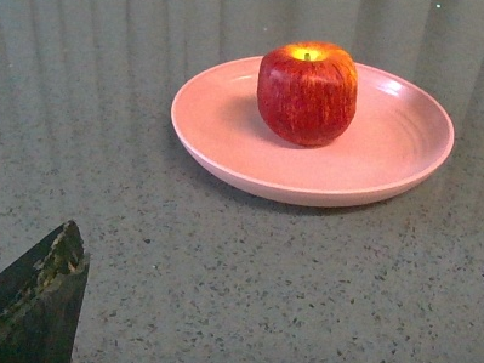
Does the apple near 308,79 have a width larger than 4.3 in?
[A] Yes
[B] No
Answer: [B] No
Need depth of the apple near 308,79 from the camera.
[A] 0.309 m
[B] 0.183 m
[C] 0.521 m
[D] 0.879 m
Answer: [A] 0.309 m
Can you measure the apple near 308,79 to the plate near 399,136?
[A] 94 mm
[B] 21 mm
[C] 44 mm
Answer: [A] 94 mm
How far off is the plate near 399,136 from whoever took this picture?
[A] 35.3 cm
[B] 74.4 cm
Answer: [A] 35.3 cm
